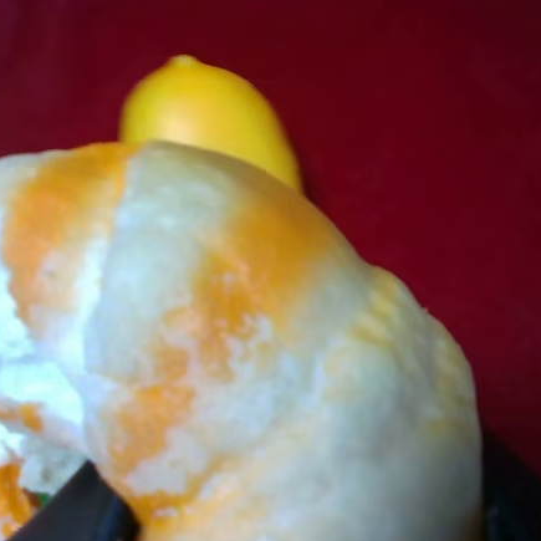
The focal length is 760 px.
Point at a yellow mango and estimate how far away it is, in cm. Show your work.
Position in the image: (207, 111)
Edges: (133, 91), (287, 136)
Span in pixels = sqrt((287 - 133)**2 + (136 - 91)**2) = 160 px
Physical span ~ 5.2 cm
Depth = focal length * physical span / span in pixels = 760 * 5.2 / 160 = 24.7 cm
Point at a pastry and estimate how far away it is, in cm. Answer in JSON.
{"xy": [193, 367], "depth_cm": 8.0}
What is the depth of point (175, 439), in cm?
8.0
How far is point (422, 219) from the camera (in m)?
0.289
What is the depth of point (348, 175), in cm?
28.5
